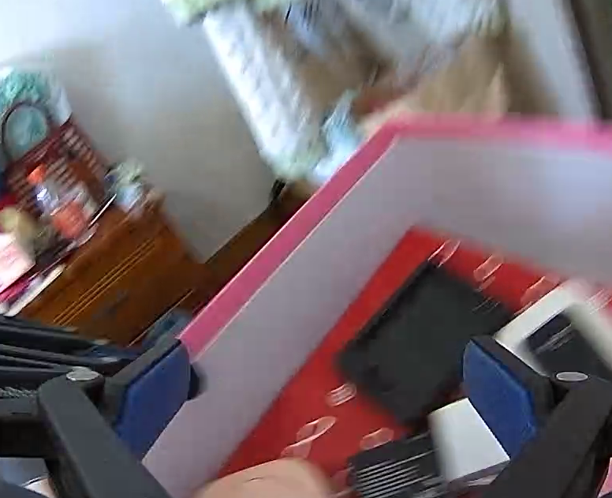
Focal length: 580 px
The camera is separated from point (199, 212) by 63 inches.
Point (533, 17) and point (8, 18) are 47 inches apart.
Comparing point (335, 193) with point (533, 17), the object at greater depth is point (533, 17).
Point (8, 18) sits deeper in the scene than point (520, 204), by 33 inches.
